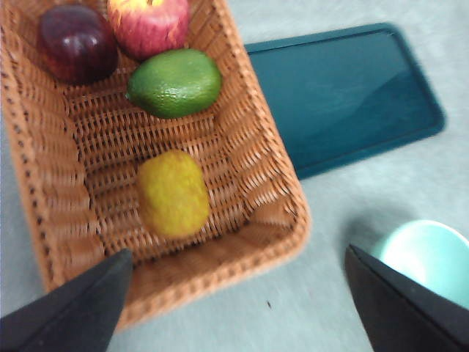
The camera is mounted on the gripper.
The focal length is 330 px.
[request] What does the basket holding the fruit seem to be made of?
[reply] It seems to be made of woven wicker or a wicker-like material.
[request] How long is the item at pixel (x=174, y=82), in centimeters? Leave out the unit.
[reply] 8.3
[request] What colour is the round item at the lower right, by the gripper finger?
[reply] Pale mint green
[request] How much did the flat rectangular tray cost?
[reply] I can't tell its price from the photo.
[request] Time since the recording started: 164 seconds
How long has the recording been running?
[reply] It has been running for 164 seconds.
